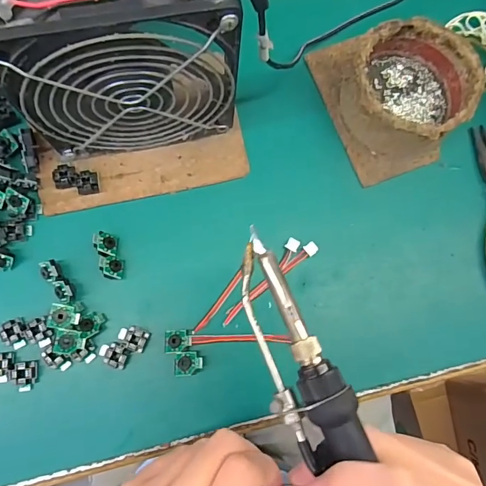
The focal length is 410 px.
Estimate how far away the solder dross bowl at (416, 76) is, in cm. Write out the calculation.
Endpoints: (357, 81), (485, 82)
Actual span ≈ 9.0 cm
Apparent span = √((485 - 357)² + (82 - 81)²) = 128 px
Distance = focal length × actual span / apparent span = 410 × 9.0 / 128 = 28.8 cm
